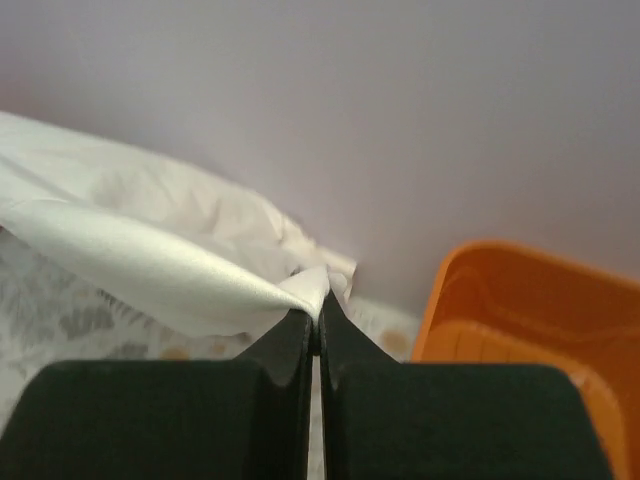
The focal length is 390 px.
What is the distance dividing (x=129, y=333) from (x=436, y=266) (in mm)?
410

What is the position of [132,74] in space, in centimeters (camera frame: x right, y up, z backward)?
(-24.9, 22.5, -51.5)

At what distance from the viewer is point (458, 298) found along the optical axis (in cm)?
49.2

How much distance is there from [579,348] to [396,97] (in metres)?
0.381

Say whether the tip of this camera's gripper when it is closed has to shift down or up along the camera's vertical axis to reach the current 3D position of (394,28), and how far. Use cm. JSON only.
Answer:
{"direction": "up", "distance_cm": 21.4}

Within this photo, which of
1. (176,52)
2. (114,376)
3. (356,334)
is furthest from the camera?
(176,52)

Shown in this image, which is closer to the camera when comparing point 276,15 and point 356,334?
point 356,334

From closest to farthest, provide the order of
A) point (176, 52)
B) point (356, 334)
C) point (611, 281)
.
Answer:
point (356, 334), point (611, 281), point (176, 52)

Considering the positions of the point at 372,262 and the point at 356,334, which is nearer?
the point at 356,334

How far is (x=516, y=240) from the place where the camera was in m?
0.442

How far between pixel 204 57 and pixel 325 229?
26.4cm

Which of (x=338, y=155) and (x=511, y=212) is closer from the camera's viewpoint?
(x=511, y=212)

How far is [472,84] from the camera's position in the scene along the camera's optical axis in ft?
1.168

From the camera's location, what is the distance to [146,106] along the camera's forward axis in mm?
542

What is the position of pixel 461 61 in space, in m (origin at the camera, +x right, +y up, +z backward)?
(0.126, 0.163, -0.347)

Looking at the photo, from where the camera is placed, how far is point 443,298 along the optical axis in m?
0.442

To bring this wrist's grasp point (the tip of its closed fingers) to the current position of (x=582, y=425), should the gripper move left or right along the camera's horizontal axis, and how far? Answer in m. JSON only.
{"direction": "right", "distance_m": 0.022}

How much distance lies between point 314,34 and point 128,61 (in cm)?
27.2

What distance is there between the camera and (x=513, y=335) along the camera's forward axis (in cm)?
50.2

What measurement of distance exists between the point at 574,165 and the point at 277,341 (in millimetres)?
384

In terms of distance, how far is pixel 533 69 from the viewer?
329 millimetres

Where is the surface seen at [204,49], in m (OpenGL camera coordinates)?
(-0.133, 0.223, -0.447)

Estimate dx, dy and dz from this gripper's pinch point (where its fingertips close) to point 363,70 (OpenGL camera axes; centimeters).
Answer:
(4.4, 19.2, -23.9)

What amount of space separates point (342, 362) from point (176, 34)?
48.5cm

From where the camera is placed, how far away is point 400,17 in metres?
0.345

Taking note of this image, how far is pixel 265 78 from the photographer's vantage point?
1.438 ft

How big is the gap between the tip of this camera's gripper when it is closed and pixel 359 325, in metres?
0.396
